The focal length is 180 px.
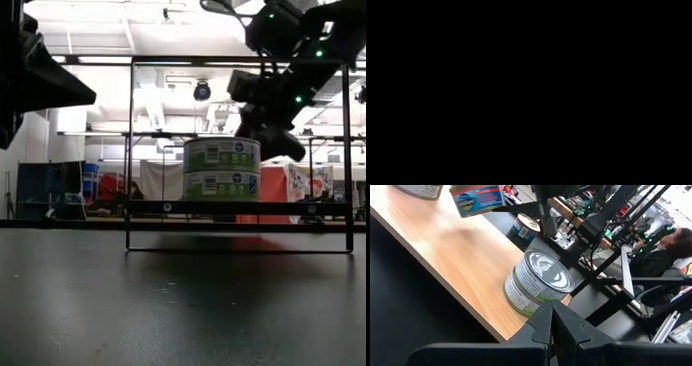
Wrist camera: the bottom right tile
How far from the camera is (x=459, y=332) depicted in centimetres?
23.1

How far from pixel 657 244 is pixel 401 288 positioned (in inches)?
81.91

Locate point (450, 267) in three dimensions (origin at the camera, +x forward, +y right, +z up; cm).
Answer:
(23.5, -10.6, 1.1)

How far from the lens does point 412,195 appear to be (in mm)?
299

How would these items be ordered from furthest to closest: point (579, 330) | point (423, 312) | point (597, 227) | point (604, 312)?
point (597, 227)
point (423, 312)
point (604, 312)
point (579, 330)

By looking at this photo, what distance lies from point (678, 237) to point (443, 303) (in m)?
2.10

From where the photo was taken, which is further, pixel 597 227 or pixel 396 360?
pixel 597 227

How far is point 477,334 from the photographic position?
244 mm

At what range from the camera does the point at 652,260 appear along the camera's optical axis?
169.8 cm

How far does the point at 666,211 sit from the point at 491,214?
392.6 centimetres

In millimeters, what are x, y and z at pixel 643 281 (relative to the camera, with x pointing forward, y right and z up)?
(567, 371, -21)

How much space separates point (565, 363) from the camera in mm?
73

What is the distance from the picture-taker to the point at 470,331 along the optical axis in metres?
0.24

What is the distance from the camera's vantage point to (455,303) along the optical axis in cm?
25.9

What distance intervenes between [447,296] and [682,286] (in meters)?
0.66

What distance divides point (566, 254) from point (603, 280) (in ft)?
0.53

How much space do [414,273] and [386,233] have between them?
85 millimetres

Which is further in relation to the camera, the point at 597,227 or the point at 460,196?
the point at 597,227

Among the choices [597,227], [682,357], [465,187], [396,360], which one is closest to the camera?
[682,357]

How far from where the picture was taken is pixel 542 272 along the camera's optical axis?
228 millimetres

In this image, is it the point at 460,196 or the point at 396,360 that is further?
the point at 460,196

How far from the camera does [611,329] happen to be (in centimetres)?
45.7

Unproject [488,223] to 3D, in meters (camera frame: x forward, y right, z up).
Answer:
(0.386, -0.092, 0.112)
